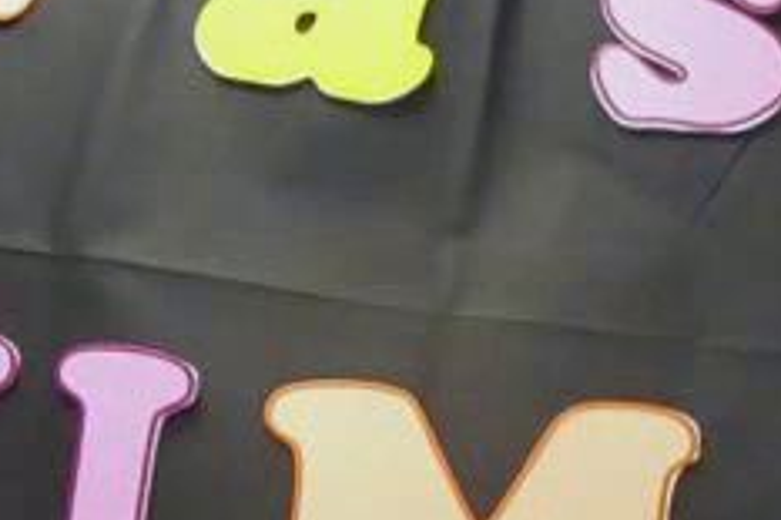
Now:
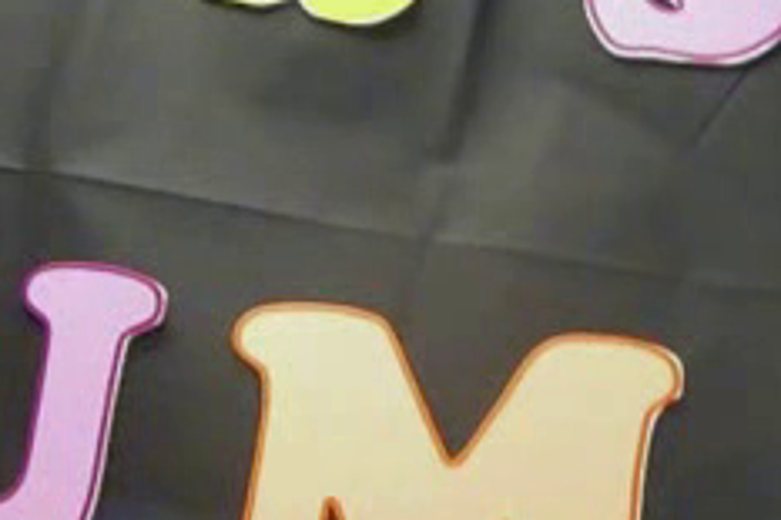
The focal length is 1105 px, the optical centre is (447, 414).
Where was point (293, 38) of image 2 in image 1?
[309, 117]
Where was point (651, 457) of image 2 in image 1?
[673, 517]
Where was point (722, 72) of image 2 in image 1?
[727, 139]
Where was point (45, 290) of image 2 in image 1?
[77, 371]
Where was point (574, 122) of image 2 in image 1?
[586, 193]
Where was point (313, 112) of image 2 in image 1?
[331, 190]
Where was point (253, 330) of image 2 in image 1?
[281, 406]
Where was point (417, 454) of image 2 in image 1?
out of view
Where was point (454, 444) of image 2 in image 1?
[481, 511]
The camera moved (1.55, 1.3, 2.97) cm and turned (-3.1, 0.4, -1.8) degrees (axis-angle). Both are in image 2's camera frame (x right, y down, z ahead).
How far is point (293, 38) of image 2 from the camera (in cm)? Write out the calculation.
Same point in image 1: (309, 117)
Lens distortion: too large to triangulate
Estimated depth ~ 95.6 cm
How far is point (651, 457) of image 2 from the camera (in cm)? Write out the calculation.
Same point in image 1: (673, 517)
Lens distortion: too large to triangulate
Estimated depth ~ 87.2 cm
